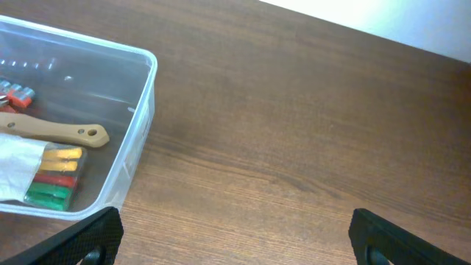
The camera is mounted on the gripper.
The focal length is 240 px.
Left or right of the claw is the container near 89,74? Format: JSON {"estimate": "left"}
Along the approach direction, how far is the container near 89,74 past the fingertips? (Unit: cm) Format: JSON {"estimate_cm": 24.0}
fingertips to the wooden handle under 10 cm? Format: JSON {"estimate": false}
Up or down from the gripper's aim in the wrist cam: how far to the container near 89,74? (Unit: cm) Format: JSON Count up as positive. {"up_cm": 1.0}
